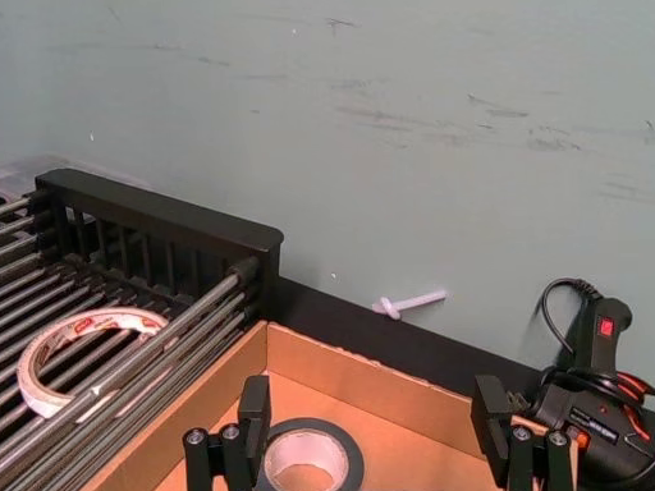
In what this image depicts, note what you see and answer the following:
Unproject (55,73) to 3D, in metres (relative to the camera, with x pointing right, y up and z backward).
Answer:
(-0.280, 0.178, -0.529)

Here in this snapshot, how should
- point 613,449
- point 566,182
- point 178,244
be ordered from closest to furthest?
point 613,449 → point 566,182 → point 178,244

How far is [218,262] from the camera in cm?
35.3

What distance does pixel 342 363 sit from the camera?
12.58 inches

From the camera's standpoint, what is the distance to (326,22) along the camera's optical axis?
1.176 ft

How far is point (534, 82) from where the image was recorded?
0.995ft

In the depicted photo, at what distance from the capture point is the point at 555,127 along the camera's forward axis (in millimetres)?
307

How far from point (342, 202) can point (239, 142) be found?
0.354 ft

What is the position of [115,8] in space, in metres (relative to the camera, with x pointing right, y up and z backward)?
(-0.189, 0.212, -0.455)

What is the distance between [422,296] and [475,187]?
0.333 feet

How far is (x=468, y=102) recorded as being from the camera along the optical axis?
1.078 feet

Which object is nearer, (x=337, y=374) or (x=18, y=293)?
(x=337, y=374)

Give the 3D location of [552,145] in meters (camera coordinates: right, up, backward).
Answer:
(0.143, 0.064, -0.312)

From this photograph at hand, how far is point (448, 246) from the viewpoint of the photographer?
377mm

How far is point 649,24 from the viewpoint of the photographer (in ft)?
0.861

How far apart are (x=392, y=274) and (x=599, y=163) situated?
0.177 meters

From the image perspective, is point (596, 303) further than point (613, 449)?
Yes

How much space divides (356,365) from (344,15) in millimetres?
238

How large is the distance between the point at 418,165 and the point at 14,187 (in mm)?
379

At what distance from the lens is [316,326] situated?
406 millimetres

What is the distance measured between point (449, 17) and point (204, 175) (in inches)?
10.46

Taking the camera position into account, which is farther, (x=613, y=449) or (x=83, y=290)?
(x=83, y=290)

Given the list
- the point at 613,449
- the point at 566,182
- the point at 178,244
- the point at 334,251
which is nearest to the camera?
the point at 613,449
